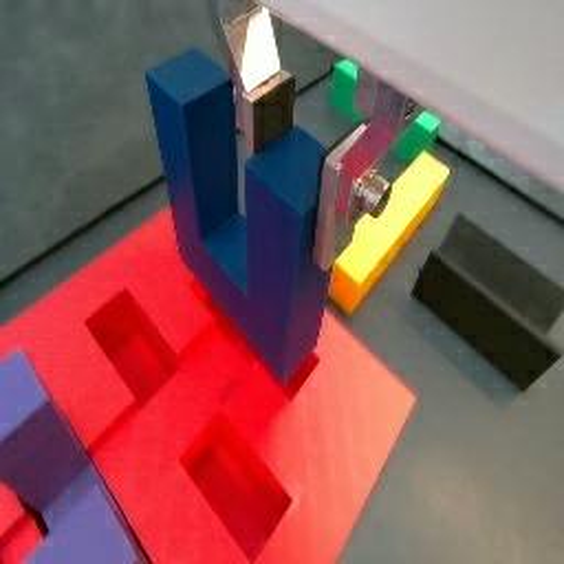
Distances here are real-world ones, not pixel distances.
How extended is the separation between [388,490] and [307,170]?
208 millimetres

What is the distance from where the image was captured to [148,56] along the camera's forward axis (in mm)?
384

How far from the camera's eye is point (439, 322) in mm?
344

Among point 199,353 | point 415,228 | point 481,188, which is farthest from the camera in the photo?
point 481,188

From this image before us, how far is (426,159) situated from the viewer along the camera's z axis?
41.6cm

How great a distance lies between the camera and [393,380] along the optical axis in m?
0.244

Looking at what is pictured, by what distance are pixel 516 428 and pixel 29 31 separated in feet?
1.682

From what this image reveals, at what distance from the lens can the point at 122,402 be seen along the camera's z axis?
21.7 cm

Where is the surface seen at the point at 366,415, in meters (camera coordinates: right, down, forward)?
(0.061, 0.065, 0.229)

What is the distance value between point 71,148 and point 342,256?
0.910 feet

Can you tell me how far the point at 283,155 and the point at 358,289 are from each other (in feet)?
0.626

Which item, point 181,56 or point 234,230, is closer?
point 181,56

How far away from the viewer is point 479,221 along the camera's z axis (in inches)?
16.94

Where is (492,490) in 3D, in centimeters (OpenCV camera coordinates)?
(17.0, 12.1, 26.7)

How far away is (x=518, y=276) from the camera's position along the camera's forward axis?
0.348 m

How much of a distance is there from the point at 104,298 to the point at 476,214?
0.430 meters

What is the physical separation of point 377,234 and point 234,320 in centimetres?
18.9

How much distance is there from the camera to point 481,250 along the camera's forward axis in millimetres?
363

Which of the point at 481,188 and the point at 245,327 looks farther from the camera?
the point at 481,188

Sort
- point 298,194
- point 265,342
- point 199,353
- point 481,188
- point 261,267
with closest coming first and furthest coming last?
1. point 298,194
2. point 261,267
3. point 265,342
4. point 199,353
5. point 481,188

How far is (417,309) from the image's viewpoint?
349mm

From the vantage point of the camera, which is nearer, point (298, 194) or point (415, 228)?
point (298, 194)

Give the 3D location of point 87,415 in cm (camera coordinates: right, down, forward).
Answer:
(-11.5, 6.0, 21.0)
